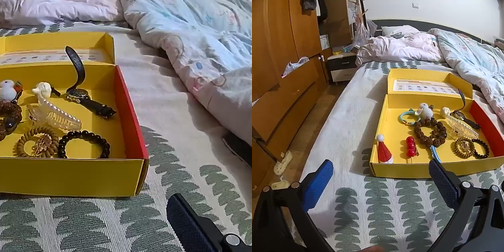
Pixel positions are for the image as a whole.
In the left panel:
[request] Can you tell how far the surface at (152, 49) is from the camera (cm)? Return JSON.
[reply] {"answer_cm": 65.6}
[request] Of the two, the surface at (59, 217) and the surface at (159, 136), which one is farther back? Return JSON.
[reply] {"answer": "surface at (159, 136)"}
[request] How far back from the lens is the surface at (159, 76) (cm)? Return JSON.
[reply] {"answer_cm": 48.1}
